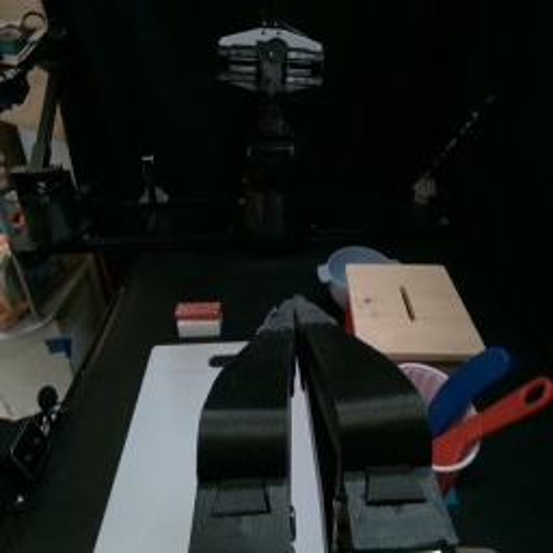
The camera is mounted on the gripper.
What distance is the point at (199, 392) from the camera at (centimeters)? roughly 49.8 cm
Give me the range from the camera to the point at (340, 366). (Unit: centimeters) roughly 8.8 cm
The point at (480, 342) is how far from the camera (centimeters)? roughly 45.3 cm
